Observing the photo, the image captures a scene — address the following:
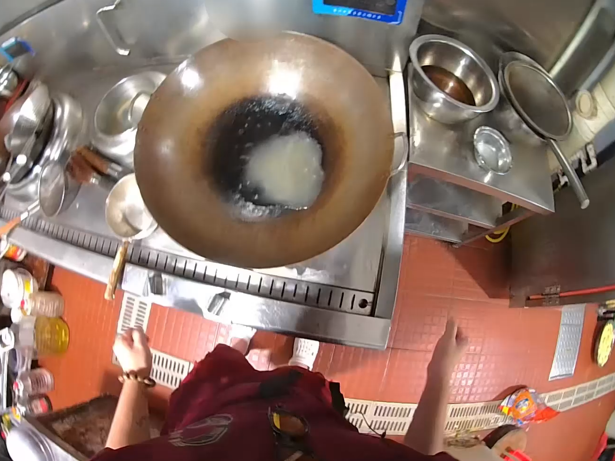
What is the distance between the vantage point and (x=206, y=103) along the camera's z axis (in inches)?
26.48

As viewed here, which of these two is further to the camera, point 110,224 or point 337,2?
point 110,224

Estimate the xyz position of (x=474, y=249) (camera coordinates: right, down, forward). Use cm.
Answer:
(98.3, 11.1, 147.5)

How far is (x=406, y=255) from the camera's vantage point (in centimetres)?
151.4

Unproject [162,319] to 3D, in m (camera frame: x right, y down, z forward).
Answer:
(-0.794, 0.508, 1.419)

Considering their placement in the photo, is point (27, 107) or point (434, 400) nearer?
point (434, 400)

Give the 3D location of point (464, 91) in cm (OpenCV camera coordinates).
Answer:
(53.8, -43.7, 76.7)

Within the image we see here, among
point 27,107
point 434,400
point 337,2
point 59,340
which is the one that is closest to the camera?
point 434,400

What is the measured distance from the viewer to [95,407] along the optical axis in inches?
37.18

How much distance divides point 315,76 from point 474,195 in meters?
0.812

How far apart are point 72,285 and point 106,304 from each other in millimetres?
444

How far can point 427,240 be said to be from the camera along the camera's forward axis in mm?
1493

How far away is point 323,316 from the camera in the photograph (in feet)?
4.284

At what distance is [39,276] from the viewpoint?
1.296m

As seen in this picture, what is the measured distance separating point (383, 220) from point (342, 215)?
189 mm

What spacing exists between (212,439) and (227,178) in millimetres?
629

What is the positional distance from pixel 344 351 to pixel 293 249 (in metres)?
0.972

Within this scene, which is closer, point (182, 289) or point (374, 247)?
point (182, 289)

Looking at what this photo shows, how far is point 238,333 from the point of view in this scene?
1.394 metres

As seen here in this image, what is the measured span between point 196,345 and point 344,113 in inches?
53.46

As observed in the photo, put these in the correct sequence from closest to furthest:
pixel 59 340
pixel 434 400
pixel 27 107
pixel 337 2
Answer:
pixel 434 400
pixel 337 2
pixel 27 107
pixel 59 340

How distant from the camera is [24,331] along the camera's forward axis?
3.677 feet

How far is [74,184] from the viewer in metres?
0.731
